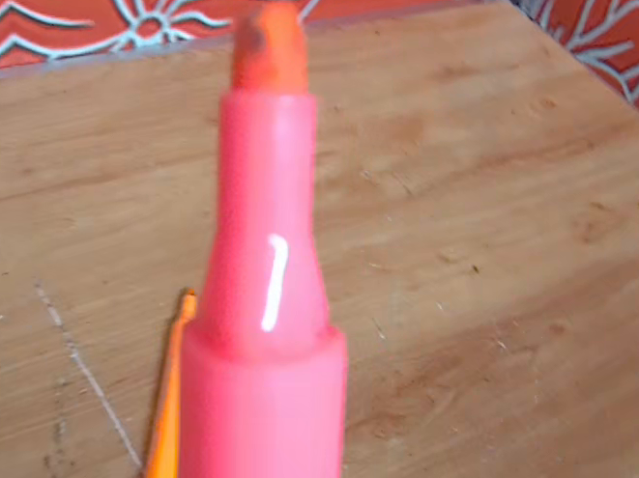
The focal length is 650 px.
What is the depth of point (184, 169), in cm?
46.8
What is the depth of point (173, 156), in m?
0.47
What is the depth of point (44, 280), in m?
0.39
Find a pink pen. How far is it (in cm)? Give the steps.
Location: (265, 349)
Endpoints: (181, 432), (342, 435)
Apparent span = √((342 − 181)² + (435 − 432)²) = 161 px
Actual span ≈ 1.4 cm
Depth = focal length × actual span ÷ apparent span = 650 × 1.4 ÷ 161 = 5.7 cm
